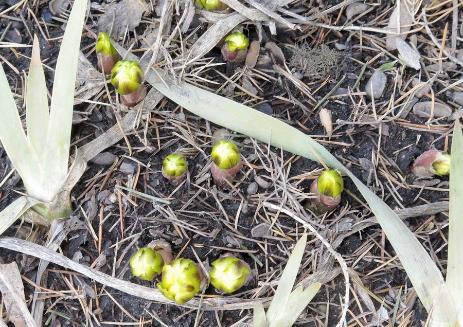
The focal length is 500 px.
length the cluster of three buds located at (187, 272) please
(in cm)
Answer:
6.6 cm.
Along whichever side is longest, how long is the flat rock located at (427, 109), in cm?
Answer:
2.5 cm.
Can I get the width of the emerging plant shoot located at (225, 162), in cm?
Answer:
1.7 cm.
Tell me which of the small green sprout located at (180, 280) and the gray lichen clump is more distant from the lens.
Answer:
The gray lichen clump.
wondering how long the gray lichen clump is
(in cm)
Answer:
3.4 cm.
The green leaf blade located at (37, 103) width, in cm?
Answer:
1.3 cm.
Which has the larger depth value, the cluster of three buds located at (187, 272) or the flat rock located at (427, 109)?
Answer:
The flat rock.
